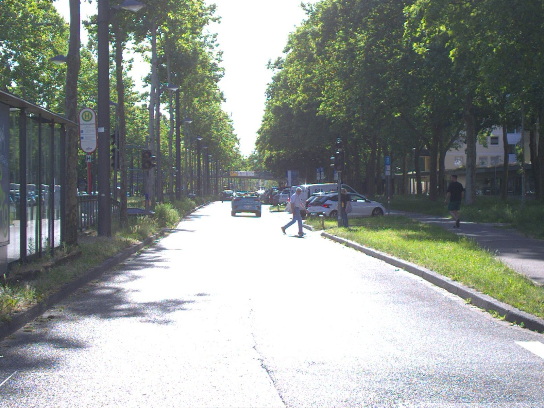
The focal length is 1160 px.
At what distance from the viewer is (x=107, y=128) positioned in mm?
35626

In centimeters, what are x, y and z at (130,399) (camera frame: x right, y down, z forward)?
(-101, 139, 832)

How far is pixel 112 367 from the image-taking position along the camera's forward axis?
392 inches

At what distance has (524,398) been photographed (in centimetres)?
877

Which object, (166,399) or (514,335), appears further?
(514,335)

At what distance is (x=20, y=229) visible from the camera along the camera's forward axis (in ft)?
51.9

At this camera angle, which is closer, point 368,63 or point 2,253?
point 2,253

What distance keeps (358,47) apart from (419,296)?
6089 cm

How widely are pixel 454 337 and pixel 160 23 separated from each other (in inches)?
1847

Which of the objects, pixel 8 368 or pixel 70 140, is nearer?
pixel 8 368

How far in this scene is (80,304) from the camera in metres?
15.1

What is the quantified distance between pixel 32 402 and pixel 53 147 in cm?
1102

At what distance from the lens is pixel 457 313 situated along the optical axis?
48.2 feet

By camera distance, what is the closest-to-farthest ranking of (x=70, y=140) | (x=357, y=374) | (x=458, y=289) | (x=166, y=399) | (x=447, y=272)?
(x=166, y=399) < (x=357, y=374) < (x=458, y=289) < (x=447, y=272) < (x=70, y=140)

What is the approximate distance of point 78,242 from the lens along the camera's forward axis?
23256 millimetres

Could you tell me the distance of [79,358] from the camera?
10284mm

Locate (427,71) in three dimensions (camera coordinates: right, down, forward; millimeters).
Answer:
(7900, -6700, 59236)

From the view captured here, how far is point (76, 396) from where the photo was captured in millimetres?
8447

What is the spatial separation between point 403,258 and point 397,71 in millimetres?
38083

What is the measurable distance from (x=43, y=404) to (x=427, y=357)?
4.04 metres

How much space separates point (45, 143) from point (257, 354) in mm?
8760

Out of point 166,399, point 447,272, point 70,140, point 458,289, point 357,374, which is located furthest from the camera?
point 70,140

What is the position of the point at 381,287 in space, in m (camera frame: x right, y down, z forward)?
(1.69, 1.28, 17.91)
